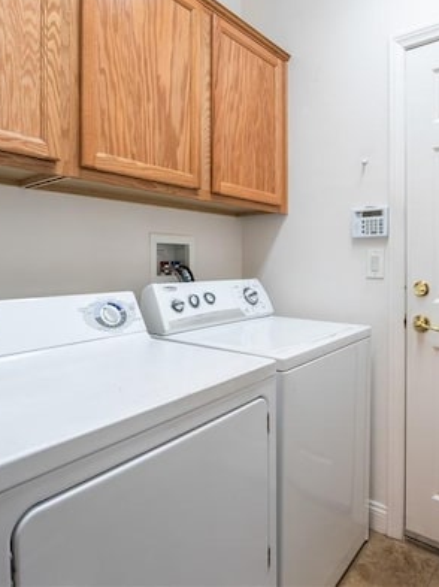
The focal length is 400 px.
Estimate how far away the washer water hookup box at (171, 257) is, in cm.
189.5
